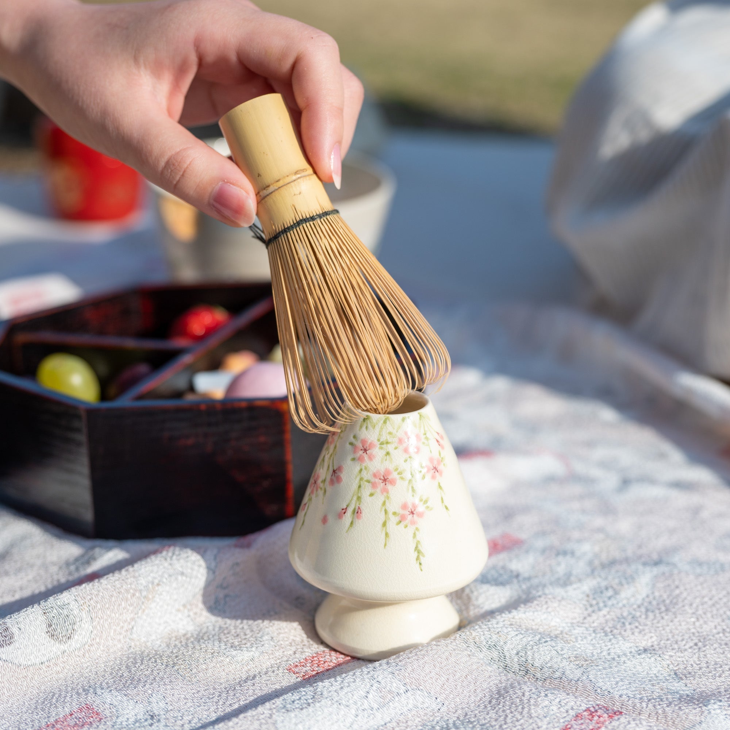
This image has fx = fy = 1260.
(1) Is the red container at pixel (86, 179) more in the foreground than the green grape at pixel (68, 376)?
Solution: No
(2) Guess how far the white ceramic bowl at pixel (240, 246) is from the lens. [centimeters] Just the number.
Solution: 61.8
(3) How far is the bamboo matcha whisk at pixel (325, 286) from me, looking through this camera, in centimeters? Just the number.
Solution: 37.7
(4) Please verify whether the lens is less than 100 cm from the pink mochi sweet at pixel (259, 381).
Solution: Yes
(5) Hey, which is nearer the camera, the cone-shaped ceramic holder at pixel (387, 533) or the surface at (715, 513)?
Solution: cone-shaped ceramic holder at pixel (387, 533)
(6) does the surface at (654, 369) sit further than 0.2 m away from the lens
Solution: Yes
